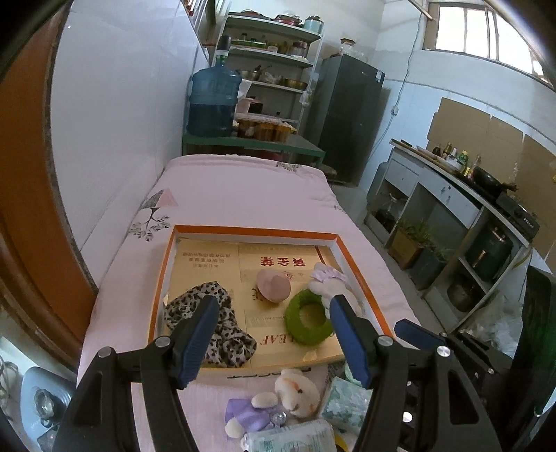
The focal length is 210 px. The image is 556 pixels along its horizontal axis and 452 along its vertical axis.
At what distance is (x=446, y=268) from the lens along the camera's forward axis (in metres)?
0.977

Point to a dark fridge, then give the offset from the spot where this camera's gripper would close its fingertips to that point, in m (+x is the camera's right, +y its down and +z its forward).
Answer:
(347, 115), offset (0.758, -1.383, 1.750)

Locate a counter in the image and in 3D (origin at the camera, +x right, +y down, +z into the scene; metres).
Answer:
(451, 194), at (1.010, -0.279, 0.890)

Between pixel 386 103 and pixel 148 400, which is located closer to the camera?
pixel 148 400

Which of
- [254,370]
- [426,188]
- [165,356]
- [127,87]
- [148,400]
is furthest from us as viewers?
[426,188]

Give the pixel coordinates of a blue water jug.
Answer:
(213,101)

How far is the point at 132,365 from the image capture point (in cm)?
5.9

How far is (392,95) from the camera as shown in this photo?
1.713 m

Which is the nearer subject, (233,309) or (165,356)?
(165,356)

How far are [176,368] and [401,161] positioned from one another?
165.3 centimetres

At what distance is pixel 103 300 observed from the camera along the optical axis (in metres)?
0.220

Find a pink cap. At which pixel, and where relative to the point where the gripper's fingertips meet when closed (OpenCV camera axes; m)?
(330, 281), offset (0.070, 0.015, 0.133)

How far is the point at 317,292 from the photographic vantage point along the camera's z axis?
0.867 feet

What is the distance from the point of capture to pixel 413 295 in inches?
44.80

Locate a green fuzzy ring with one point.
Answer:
[307,321]

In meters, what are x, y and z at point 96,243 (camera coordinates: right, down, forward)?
(-0.268, 0.001, 0.236)

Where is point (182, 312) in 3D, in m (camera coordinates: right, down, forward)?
(-0.106, 0.079, 0.219)

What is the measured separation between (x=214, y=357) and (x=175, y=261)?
0.572 feet

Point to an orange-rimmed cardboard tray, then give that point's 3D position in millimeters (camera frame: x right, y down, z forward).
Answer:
[166, 264], at (-153, 31, 272)

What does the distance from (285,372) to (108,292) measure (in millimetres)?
263

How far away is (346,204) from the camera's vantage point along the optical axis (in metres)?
1.988

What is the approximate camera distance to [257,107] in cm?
185.9

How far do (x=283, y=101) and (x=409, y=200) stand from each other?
67.88 inches
